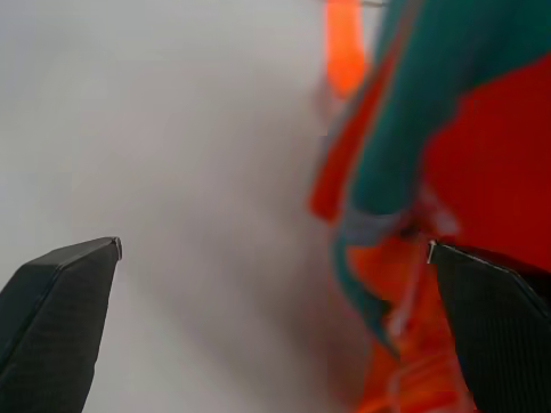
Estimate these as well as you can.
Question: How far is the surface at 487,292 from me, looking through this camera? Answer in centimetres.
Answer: Depth: 8.2 centimeters.

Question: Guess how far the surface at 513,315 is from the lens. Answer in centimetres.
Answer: Around 7.3 centimeters.

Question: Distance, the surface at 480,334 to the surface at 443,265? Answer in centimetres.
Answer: Just about 1.9 centimeters.

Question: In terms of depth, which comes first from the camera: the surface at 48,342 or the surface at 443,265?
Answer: Should be the surface at 48,342.

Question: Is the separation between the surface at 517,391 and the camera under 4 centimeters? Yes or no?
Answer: no

